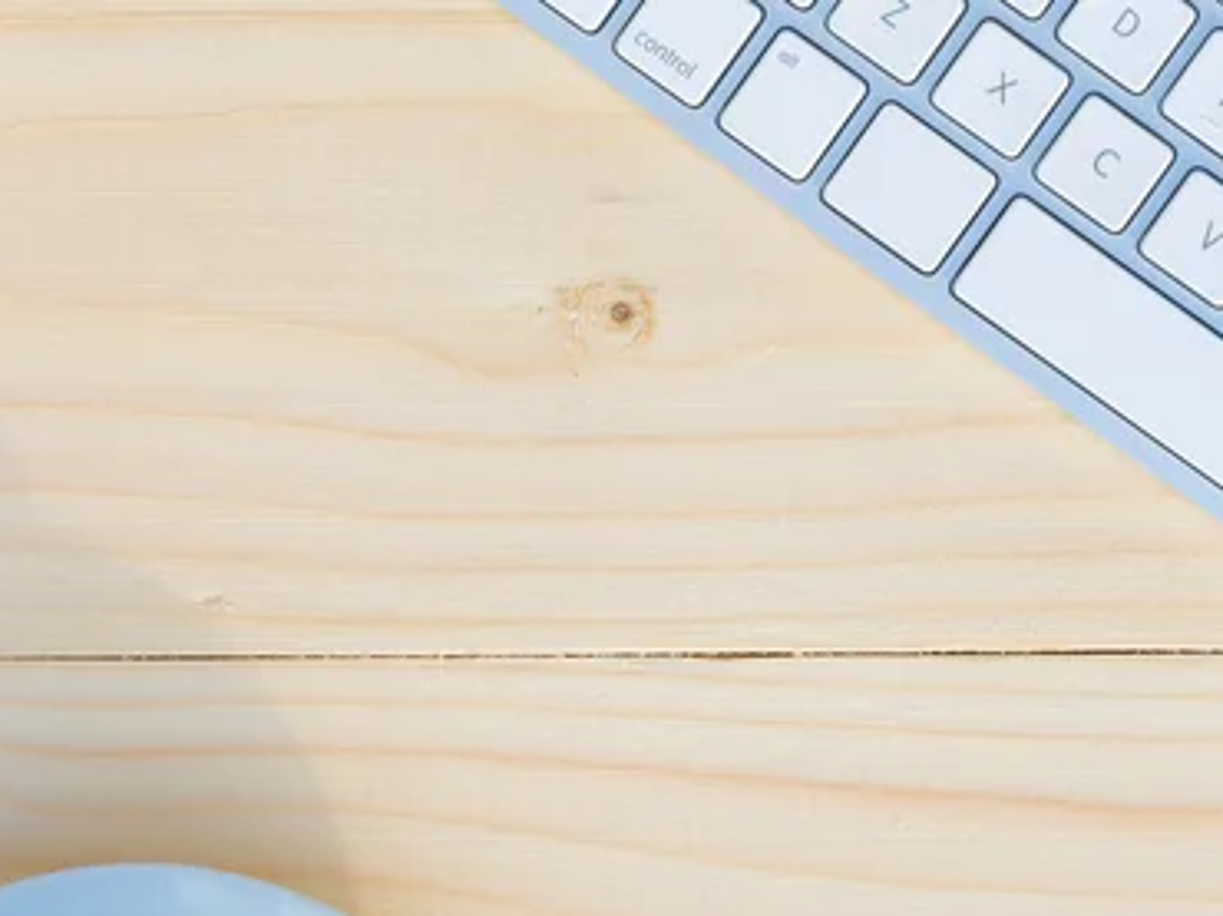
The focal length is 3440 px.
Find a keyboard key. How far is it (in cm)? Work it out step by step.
Location: (910, 190)
Endpoints: (854, 150), (963, 229)
Size in the image = √((963 - 854)² + (229 - 150)²) = 135 px
Physical size ≈ 1.9 cm
Distance from the camera = focal length × physical size / size in the image = 3440 × 1.9 / 135 = 48.4 cm
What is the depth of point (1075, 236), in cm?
48.2
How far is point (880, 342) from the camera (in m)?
0.494
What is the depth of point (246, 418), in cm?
49.7
